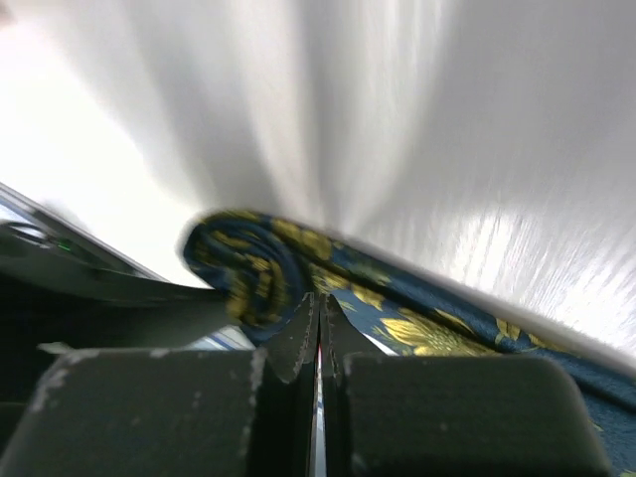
- Find the distance between the surface at 471,244 and the camera.
- 124 millimeters
- Does the surface at 99,177 fall at a range of less than 700 millimeters from the camera? Answer yes or no.
- yes
- Report the depth value at the surface at 577,98.
- 79 millimeters
- What's the camera's distance to the surface at 351,159?
- 128 millimeters
- Are the camera and the surface at 216,249 separated by more than 400 millimeters? Answer yes or no.
- no
- How far are the surface at 351,159 and the surface at 577,98 from each other?
- 67 millimeters
- If I'm looking through this camera, how far away is the surface at 77,156?
- 282 millimeters
- Find the depth of the surface at 304,141.
- 135 millimeters
